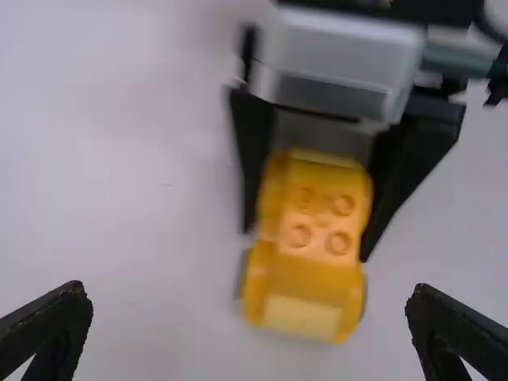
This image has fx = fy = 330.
**Question:** Is the gripper currently to the right of the studded yellow block at pixel (302, 290), so that it must move left?
**Answer:** no

**Question:** Would the studded yellow block at pixel (302, 290) remain out ahead of the end effector after it moves 0.02 m forward?
**Answer:** yes

